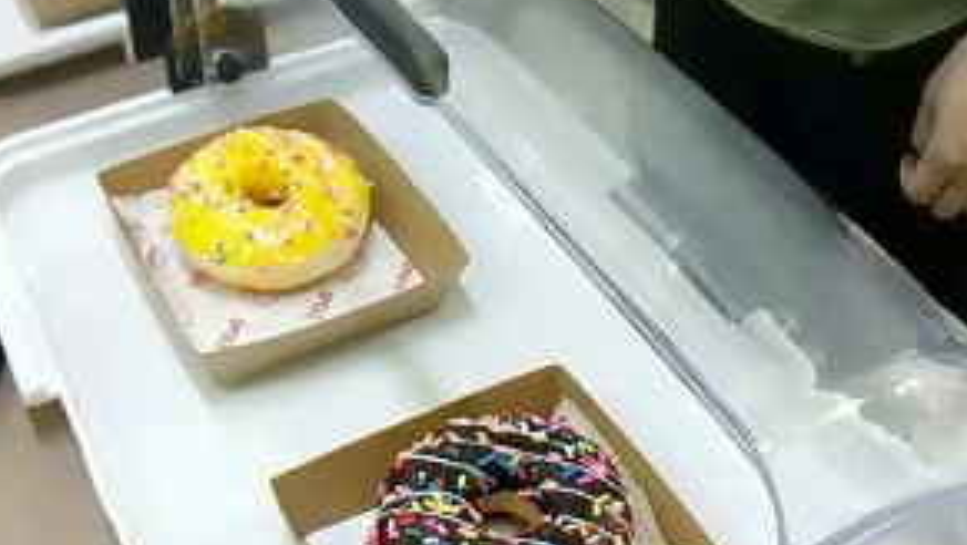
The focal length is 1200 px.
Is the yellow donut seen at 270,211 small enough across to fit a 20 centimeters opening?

Yes

